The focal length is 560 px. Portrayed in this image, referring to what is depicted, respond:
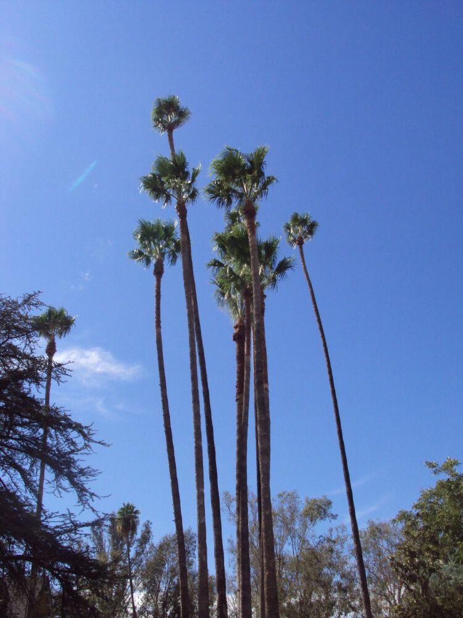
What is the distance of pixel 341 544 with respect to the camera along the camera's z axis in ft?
118

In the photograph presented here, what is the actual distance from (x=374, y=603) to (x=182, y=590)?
2449 cm

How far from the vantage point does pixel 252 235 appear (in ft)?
62.6

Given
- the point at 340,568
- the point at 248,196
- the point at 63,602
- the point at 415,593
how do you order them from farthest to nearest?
the point at 340,568 > the point at 415,593 > the point at 248,196 > the point at 63,602

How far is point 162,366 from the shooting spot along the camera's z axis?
75.3 feet

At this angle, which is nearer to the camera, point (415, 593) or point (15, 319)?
point (15, 319)

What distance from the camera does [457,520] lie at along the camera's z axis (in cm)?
2411

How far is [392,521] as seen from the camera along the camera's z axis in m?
30.9

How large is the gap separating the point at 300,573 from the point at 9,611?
25.8 m

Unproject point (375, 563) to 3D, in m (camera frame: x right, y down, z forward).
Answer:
(9.86, 17.50, 38.41)

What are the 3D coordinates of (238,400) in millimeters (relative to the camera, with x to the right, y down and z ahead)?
(280, 3586, 22016)

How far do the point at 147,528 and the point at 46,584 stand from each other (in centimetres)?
3194

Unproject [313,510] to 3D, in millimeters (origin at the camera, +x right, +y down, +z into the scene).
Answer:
(5387, 13233, 36812)

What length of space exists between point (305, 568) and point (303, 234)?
19.6m

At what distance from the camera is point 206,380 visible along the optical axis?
71.0 feet

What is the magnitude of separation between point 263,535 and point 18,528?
6.76 meters

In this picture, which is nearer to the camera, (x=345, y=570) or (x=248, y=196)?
(x=248, y=196)

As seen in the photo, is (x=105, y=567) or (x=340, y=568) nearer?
(x=105, y=567)

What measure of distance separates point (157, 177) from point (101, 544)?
24.4 meters

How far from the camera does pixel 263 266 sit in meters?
23.7

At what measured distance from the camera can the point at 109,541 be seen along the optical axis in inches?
1505

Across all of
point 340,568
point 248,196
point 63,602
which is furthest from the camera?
point 340,568

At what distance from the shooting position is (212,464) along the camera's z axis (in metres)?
20.6
